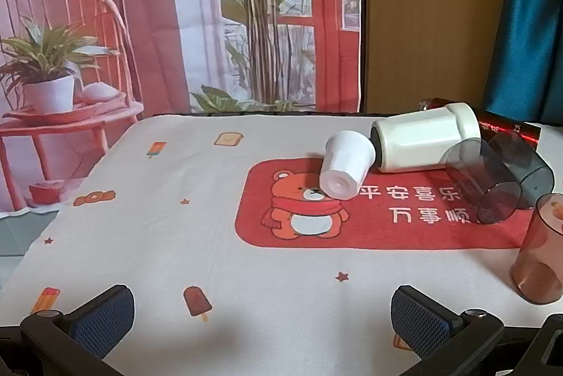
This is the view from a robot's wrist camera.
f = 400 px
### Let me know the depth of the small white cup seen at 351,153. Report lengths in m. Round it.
0.45 m.

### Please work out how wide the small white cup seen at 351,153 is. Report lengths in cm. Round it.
Just about 5 cm.

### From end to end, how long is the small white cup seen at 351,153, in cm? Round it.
Maybe 8 cm.

